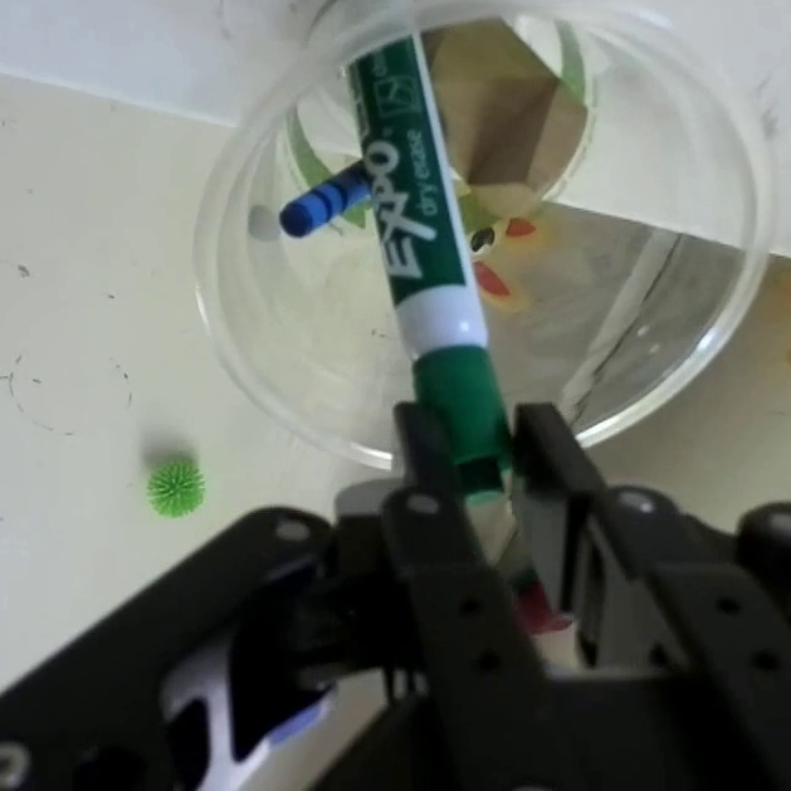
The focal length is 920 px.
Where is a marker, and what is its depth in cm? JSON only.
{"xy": [415, 174], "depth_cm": 18.9}
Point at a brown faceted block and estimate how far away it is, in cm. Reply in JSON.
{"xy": [506, 118], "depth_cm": 20.8}
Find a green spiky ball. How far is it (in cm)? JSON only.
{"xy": [175, 489], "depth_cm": 61.7}
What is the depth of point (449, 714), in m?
0.081
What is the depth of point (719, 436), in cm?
59.1
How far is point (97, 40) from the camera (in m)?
0.237
